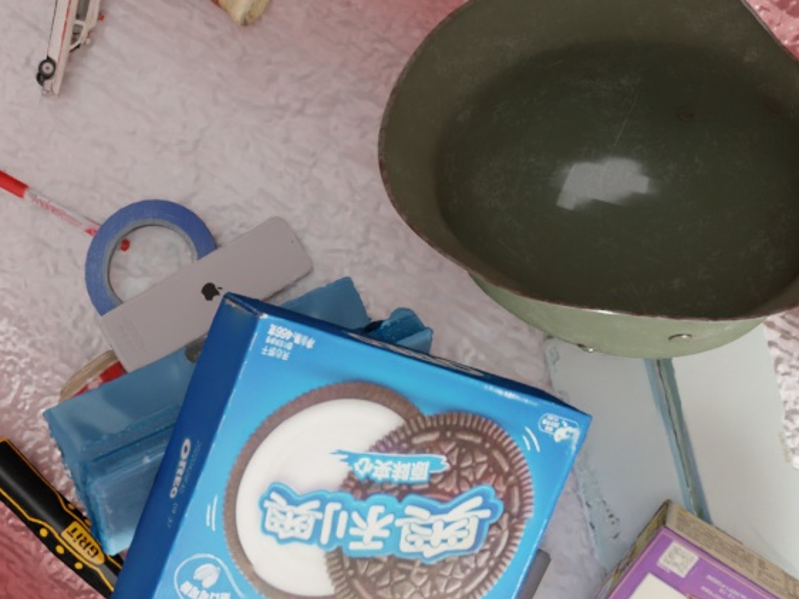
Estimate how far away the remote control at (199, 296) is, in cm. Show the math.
Edge pixels: (111, 349), (300, 240)
Physical size parallel to the image plane ≈ 14.4 cm
Size in pixels = √((300 − 111)² + (349 − 240)²) = 218 px
Focal length ≈ 1300 px
Distance from the camera = focal length × physical size / size in pixels = 1300 × 14.4 / 218 = 85.9 cm
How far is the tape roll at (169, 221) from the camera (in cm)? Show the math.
Edge pixels: (87, 289), (204, 221)
Physical size parallel to the image plane ≈ 9.2 cm
Size in pixels = √((204 − 87)² + (289 − 221)²) = 135 px
Distance from the camera = focal length × physical size / size in pixels = 1300 × 9.2 / 135 = 88.6 cm
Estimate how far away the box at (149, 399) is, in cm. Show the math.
Edge pixels: (72, 485), (416, 315)
Physical size parallel to the image plane ≈ 24.1 cm
Size in pixels = √((416 − 72)² + (485 − 315)²) = 384 px
Distance from the camera = focal length × physical size / size in pixels = 1300 × 24.1 / 384 = 81.6 cm
